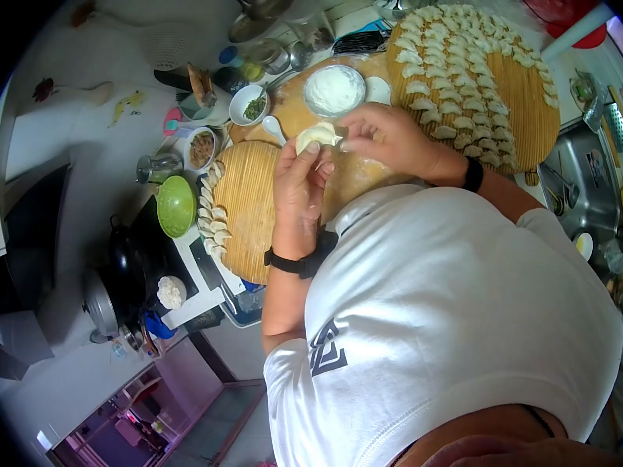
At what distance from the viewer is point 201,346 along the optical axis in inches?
82.19

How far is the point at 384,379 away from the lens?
145mm

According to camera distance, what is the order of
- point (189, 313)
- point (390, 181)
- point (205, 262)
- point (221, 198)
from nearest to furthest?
1. point (390, 181)
2. point (221, 198)
3. point (205, 262)
4. point (189, 313)

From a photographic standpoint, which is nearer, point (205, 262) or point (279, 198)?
point (279, 198)

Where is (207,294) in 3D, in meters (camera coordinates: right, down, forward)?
(-0.376, 0.212, 0.786)

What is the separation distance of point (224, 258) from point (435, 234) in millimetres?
660

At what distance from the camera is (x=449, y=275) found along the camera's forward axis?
0.162 metres

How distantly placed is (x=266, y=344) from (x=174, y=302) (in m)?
0.568

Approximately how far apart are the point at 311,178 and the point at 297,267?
136mm

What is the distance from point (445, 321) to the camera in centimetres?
14.3

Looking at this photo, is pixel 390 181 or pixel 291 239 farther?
pixel 390 181

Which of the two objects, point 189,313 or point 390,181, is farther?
point 189,313

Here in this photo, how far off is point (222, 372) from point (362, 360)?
7.975ft

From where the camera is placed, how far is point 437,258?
0.585ft

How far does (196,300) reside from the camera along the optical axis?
0.821 meters

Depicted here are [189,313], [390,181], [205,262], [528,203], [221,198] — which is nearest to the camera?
[528,203]

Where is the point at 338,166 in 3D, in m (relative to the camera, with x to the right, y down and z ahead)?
(0.061, -0.156, 0.542)

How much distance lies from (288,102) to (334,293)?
20.92 inches

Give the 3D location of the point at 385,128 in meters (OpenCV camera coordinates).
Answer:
(0.084, -0.125, 0.255)

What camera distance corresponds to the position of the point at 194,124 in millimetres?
593

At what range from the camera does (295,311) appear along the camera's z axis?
0.356 meters

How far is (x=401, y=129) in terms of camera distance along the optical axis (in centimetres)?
24.8

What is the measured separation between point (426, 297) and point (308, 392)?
0.134 meters
